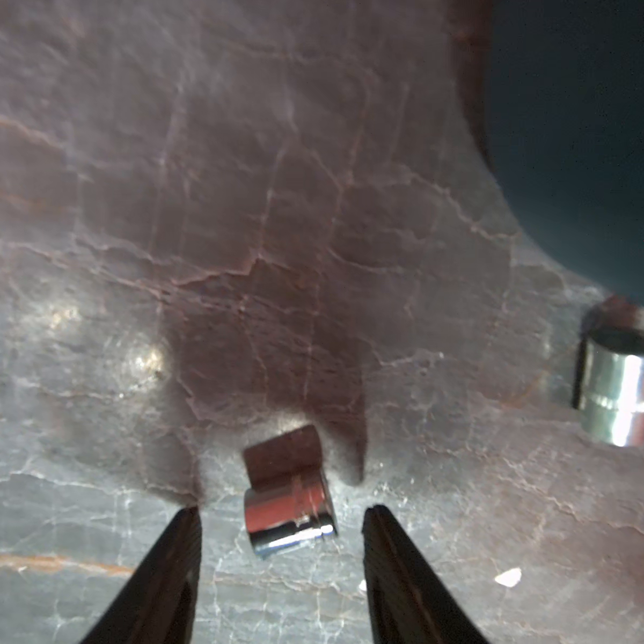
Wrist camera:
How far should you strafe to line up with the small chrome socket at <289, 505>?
right 0.2 centimetres
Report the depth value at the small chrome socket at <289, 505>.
9.1 centimetres
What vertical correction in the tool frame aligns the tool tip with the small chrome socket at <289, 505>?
up 0.8 centimetres
